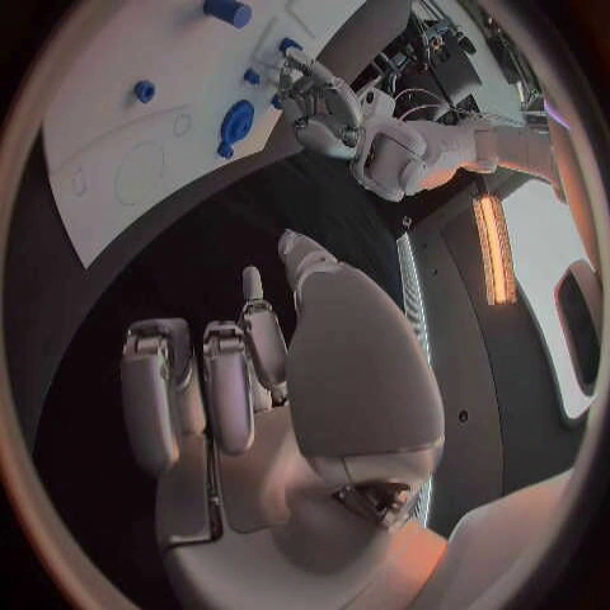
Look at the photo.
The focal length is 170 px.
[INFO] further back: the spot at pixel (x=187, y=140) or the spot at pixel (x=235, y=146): the spot at pixel (x=235, y=146)
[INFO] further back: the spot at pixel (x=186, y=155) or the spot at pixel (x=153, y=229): the spot at pixel (x=153, y=229)
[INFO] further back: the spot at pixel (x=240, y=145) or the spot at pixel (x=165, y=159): the spot at pixel (x=240, y=145)
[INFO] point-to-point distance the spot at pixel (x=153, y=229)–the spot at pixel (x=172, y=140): 0.128 metres
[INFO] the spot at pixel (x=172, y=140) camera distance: 0.124 metres
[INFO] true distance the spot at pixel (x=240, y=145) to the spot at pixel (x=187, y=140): 0.141 metres
